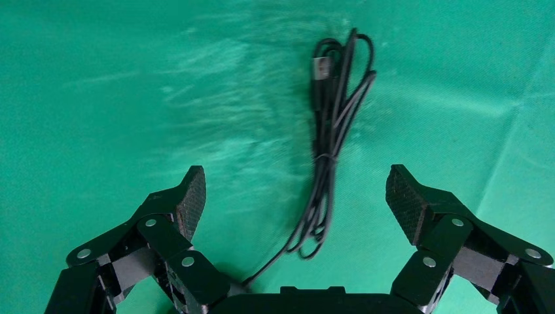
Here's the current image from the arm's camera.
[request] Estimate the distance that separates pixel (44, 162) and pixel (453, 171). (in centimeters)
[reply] ~27 centimeters
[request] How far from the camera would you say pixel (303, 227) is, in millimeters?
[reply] 204 millimeters, roughly.
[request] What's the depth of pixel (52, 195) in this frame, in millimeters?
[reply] Roughly 173 millimeters.
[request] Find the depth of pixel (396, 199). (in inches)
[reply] The camera is 5 inches from pixel (396, 199).
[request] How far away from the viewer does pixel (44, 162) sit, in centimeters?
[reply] 17 centimeters from the camera.
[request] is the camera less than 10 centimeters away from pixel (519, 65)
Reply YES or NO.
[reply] NO
